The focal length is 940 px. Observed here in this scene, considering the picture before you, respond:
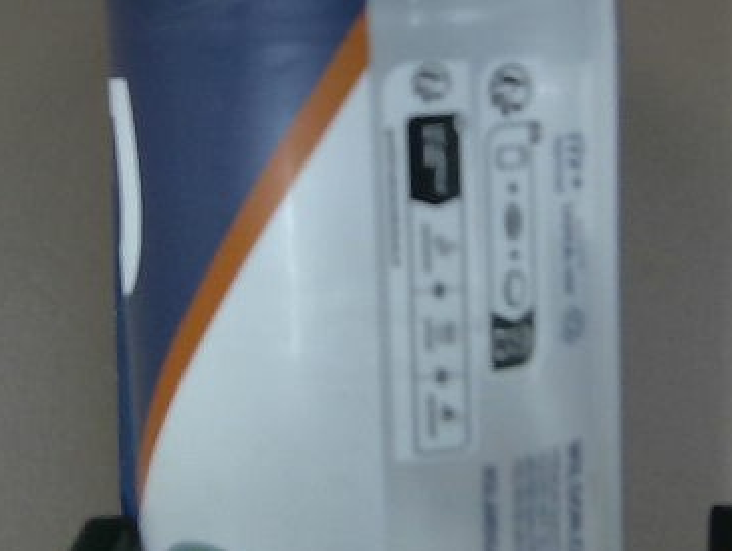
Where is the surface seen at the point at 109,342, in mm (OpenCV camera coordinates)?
(-48, 12, 175)

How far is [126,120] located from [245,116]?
0.018 meters

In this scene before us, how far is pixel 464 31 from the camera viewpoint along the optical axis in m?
0.101

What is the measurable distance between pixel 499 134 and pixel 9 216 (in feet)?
0.339

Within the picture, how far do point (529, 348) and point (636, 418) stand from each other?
0.270 feet

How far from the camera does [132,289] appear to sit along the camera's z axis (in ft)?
0.378

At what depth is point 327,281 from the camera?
0.342 feet

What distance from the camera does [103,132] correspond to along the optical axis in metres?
0.168

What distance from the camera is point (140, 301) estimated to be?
11.4 centimetres

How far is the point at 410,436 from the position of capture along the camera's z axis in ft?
0.357

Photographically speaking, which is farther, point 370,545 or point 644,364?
point 644,364

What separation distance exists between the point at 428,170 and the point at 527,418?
0.033m

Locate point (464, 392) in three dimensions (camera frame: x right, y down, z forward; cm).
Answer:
(1.1, 1.3, 10.9)

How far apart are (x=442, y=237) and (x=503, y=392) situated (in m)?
0.020

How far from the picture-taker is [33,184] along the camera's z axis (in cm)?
16.8

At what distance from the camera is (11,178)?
16.8 cm

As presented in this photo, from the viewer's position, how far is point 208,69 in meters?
0.102

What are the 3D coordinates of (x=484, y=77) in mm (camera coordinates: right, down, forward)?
(13, -22, 102)

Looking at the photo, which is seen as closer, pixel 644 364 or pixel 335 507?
pixel 335 507
